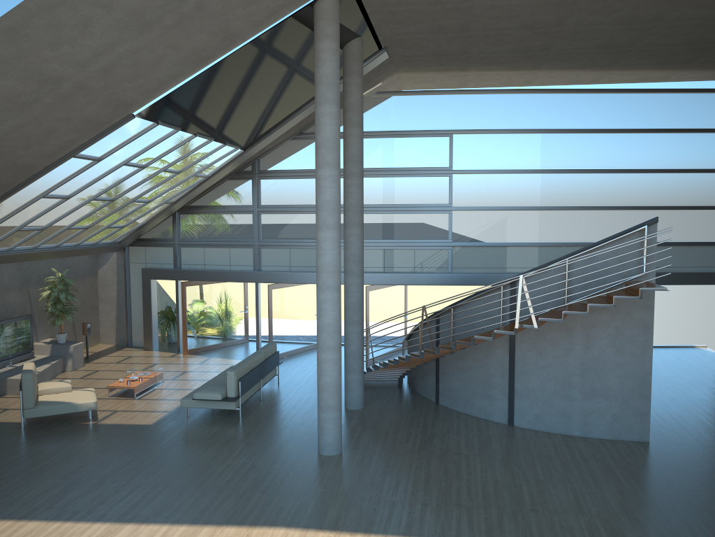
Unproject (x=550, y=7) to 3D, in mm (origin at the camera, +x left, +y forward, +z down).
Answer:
(-3215, 10311, -4343)

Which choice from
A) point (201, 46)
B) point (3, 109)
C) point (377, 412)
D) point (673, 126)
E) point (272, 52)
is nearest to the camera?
point (3, 109)

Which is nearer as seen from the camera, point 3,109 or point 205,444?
point 3,109

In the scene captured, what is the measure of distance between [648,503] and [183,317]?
12.0m

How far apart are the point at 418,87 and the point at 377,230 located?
419cm

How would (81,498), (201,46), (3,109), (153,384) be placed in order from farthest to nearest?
(153,384) > (201,46) > (81,498) > (3,109)

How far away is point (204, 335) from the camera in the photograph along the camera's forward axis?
17.0m

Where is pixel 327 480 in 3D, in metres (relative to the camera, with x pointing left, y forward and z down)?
(0.42, 8.65, 2.95)

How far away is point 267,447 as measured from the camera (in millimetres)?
9864

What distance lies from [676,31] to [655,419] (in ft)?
23.7

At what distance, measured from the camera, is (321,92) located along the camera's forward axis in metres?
9.10

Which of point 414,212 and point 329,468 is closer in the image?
point 329,468

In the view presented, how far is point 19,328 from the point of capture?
1416 cm

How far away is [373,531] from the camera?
722cm

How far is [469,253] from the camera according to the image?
604 inches

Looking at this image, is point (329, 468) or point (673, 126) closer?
point (329, 468)

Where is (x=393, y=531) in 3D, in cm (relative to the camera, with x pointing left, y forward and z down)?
(-42, 723, 306)

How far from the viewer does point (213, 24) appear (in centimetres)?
823

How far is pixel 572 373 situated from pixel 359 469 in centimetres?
394

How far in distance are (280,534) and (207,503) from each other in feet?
4.26

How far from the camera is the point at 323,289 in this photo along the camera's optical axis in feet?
30.6

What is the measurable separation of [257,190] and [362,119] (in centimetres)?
534

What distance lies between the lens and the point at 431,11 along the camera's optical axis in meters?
10.5
